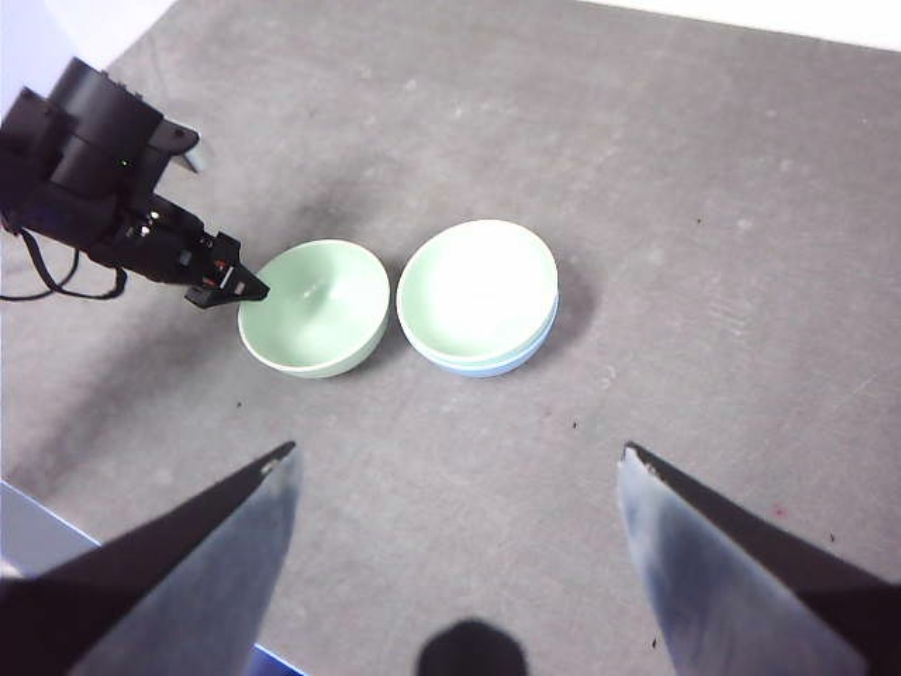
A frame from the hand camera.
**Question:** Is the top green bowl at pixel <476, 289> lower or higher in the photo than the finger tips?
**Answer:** higher

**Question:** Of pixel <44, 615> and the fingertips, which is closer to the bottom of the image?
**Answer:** pixel <44, 615>

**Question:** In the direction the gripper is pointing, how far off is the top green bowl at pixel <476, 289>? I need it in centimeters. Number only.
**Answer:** 43.7

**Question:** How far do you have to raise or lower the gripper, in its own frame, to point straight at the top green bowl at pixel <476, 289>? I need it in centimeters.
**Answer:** down 9.6

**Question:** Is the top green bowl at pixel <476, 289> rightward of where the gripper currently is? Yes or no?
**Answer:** yes

